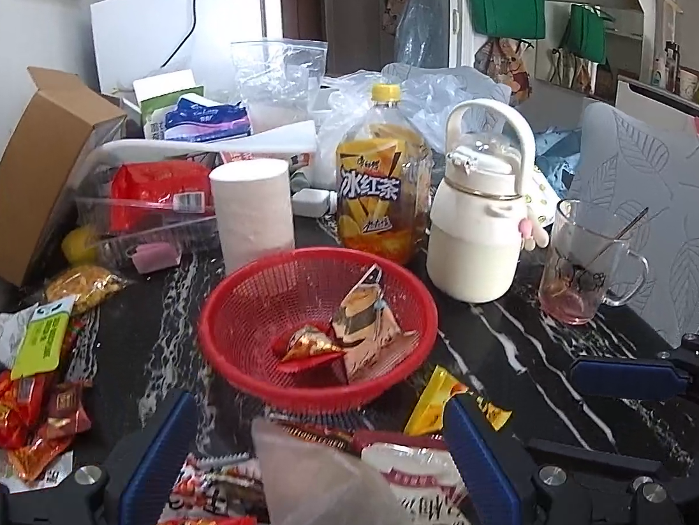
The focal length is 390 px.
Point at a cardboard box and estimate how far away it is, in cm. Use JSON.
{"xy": [64, 120], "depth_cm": 33.2}
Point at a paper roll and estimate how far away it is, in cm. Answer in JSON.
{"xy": [249, 189], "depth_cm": 33.5}
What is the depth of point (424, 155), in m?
0.375
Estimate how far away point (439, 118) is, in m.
0.655
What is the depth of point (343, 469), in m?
0.139
